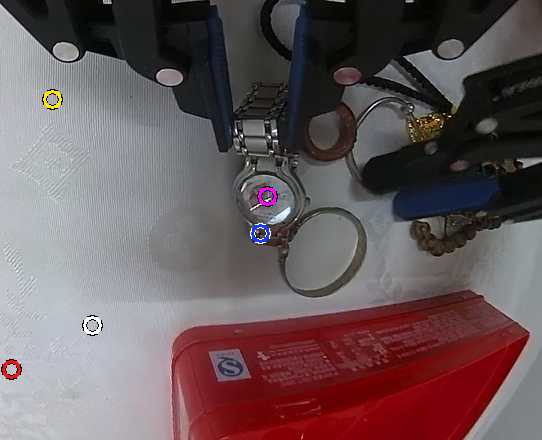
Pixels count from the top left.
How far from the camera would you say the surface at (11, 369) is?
131 mm, roughly.
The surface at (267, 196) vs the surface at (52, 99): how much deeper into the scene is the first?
The surface at (267, 196) is 36 mm farther back.
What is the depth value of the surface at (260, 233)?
Depth: 152 mm.
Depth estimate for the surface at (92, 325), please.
141 mm.
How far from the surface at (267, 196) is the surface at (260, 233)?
Around 20 mm.
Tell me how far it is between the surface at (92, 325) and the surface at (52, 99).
Straight line: 103 mm.
